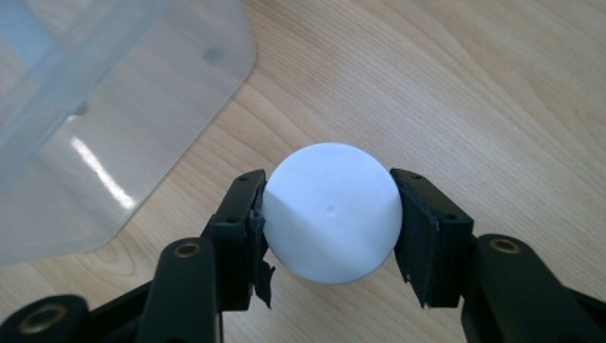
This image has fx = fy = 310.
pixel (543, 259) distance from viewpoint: 0.170 m
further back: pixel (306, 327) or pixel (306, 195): pixel (306, 327)
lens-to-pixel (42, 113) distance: 0.093 m
